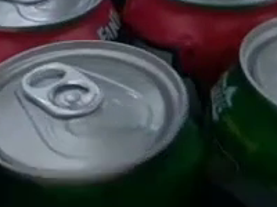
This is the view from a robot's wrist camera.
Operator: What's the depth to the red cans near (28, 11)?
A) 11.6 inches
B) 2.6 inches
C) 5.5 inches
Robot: C) 5.5 inches
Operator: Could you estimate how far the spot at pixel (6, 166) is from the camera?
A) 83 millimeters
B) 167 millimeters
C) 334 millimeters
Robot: A) 83 millimeters
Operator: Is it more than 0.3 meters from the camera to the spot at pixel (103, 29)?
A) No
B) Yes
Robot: A) No
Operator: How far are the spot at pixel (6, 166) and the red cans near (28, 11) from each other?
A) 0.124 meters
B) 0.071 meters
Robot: B) 0.071 meters
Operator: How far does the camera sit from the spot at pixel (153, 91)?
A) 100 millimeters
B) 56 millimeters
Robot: A) 100 millimeters
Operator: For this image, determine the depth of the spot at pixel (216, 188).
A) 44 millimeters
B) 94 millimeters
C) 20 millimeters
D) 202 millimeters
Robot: B) 94 millimeters
